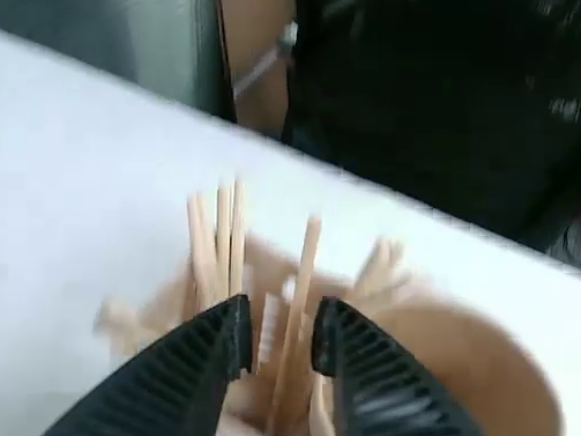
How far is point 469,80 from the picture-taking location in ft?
1.943

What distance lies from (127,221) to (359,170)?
0.432 meters

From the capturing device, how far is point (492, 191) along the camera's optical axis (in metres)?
0.672

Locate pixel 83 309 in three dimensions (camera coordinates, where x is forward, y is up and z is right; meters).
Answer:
(0.353, -0.062, -0.142)

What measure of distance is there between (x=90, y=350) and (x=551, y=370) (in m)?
0.309

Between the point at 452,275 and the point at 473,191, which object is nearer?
the point at 452,275

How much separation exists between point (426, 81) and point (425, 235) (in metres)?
0.277

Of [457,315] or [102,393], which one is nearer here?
[102,393]

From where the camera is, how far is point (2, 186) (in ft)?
1.336

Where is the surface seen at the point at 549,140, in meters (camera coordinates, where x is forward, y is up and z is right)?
(0.593, 0.086, 0.288)

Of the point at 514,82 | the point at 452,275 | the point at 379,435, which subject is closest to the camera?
the point at 379,435

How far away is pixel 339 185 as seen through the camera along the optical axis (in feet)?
1.434

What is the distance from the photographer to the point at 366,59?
64.9cm

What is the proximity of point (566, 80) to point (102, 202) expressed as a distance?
463mm

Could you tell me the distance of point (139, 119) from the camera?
46.4 centimetres

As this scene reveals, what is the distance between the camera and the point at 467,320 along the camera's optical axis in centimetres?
18.8

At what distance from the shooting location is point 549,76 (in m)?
0.544

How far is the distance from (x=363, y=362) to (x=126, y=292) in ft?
0.954

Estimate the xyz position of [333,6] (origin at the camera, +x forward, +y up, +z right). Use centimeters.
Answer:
(62.9, 25.2, 5.1)

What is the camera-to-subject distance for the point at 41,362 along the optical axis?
1.083ft

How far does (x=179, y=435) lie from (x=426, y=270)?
333 millimetres

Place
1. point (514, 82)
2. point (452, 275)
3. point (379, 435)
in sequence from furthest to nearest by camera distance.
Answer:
point (514, 82), point (452, 275), point (379, 435)

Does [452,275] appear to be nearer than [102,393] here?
No
